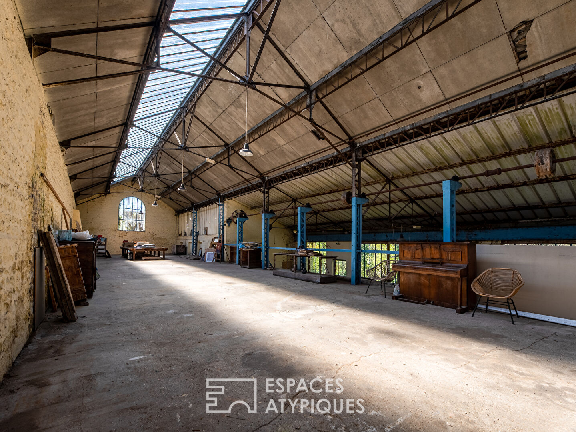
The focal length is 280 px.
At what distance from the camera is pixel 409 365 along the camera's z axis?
2858 mm

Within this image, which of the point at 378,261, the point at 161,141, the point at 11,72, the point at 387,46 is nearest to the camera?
the point at 11,72

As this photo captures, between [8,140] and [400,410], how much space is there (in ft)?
13.9

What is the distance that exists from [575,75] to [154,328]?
8271 millimetres

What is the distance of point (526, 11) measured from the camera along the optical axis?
471cm

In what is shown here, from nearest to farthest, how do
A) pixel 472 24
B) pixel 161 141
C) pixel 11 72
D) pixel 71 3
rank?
pixel 11 72
pixel 71 3
pixel 472 24
pixel 161 141

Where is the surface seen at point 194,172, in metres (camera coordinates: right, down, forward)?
(-5.76, -2.70, 17.26)

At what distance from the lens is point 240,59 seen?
8106 mm

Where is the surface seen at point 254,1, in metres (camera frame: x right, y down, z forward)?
(-0.81, -5.15, 6.73)

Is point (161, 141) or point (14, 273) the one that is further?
point (161, 141)

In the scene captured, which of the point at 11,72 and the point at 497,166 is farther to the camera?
the point at 497,166

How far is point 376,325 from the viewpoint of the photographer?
4250 millimetres

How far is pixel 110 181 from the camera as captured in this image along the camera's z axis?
18537mm

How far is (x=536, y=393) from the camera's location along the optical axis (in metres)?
2.34

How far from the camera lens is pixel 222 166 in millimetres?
14861

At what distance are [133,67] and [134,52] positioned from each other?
2.23 feet

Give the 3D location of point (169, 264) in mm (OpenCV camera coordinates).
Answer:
(-6222, 2529, 14672)

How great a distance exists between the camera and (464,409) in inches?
82.9

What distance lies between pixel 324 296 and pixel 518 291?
3.59m

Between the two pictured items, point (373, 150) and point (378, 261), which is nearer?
point (373, 150)

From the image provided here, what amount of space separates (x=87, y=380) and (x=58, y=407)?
0.39m

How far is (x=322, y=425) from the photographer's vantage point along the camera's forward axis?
1.90m

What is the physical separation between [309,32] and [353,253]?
6.10 m
